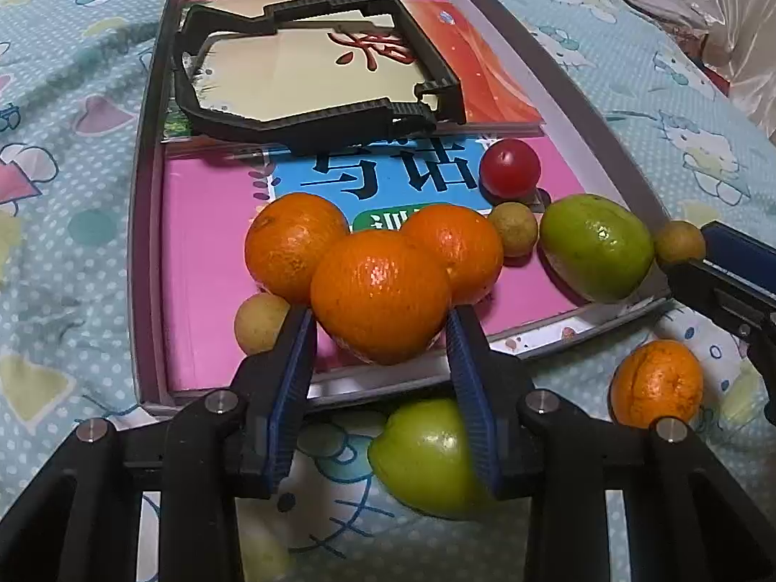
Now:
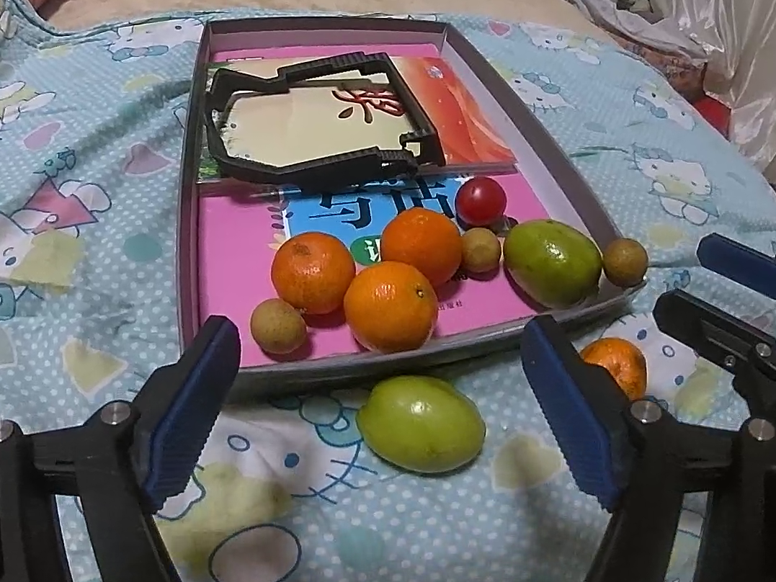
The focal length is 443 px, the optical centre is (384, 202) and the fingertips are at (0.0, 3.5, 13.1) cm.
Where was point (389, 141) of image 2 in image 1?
[400, 92]
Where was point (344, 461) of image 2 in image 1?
[352, 501]
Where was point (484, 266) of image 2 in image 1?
[519, 251]
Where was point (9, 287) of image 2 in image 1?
out of view
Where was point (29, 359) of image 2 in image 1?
out of view
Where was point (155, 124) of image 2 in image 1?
[117, 72]
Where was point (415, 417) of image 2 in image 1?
[441, 448]
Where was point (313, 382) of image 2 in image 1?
[311, 410]
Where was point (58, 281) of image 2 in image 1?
out of view
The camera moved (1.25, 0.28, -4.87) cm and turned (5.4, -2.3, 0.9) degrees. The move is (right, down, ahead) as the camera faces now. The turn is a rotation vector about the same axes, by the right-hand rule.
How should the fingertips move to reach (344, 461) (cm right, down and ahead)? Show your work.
In image 1: (352, 501)
Lens distortion: too large to triangulate
Estimated depth ≈ 16.0 cm
Right of the camera ≈ -1.6 cm
Down from the camera ≈ 10.7 cm
From the fingertips = (right, down, depth) - fingertips = (-1.6, 10.7, 16.0) - (0.0, 3.5, 13.1) = (-1.6, 7.2, 2.9) cm
Between the fingers? no
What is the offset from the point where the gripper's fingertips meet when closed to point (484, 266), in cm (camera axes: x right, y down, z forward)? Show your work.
In image 1: (519, 251)
Lens distortion: small
With the camera's turn undone = (519, 251) rotated by (-5.4, 2.3, -0.9) degrees = (542, 292)
Disparity in x = 542 - 484 = 58 px
Pixels from centre = 542 - 384 = 158 px
Depth = (focal length · move right - pixels from centre · move ahead) / disparity = (443 · 1.25 - 158 · (-4.87)) / 58 = (553.75 - (-769.46)) / 58 = 1323.21 / 58 = 22.8 cm
Right of the camera ≈ 5.3 cm
Down from the camera ≈ 3.4 cm
From the fingertips = (right, down, depth) - fingertips = (5.3, 3.4, 22.8) - (0.0, 3.5, 13.1) = (5.3, -0.1, 9.7) cm
Between the fingers? no
